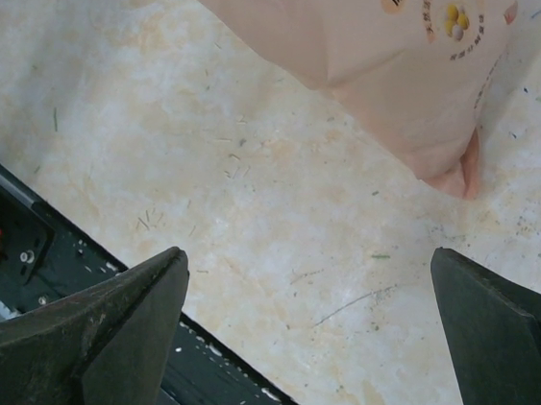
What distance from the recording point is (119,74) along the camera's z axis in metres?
0.448

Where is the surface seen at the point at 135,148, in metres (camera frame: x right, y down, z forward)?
(-0.134, -0.054, 0.435)

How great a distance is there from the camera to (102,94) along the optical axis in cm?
45.7

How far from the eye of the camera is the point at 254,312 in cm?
36.9

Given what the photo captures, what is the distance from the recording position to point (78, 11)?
0.477m

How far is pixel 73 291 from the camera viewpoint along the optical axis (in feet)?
1.508

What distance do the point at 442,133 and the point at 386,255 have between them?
0.371 feet

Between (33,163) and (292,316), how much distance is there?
1.136ft

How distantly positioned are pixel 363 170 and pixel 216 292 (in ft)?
0.567

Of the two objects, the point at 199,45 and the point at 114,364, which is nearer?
the point at 114,364

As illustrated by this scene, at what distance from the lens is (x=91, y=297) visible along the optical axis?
0.338ft

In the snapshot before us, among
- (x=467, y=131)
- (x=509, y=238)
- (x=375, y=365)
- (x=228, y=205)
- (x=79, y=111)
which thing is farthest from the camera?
(x=79, y=111)

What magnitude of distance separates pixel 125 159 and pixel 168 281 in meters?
0.333

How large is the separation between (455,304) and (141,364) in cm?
9.0

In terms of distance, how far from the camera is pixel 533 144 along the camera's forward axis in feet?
0.908

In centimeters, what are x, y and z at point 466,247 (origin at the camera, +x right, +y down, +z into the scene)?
(14.6, 3.4, 29.5)

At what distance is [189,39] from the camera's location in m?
0.411

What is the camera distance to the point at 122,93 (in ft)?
1.460

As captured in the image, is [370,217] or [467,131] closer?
[467,131]

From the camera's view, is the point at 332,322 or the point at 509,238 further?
the point at 332,322

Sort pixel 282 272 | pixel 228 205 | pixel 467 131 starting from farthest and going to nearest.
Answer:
1. pixel 228 205
2. pixel 282 272
3. pixel 467 131

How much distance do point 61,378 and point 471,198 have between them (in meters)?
0.285

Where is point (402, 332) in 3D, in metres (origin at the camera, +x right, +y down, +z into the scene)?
(0.102, 0.101, 0.313)
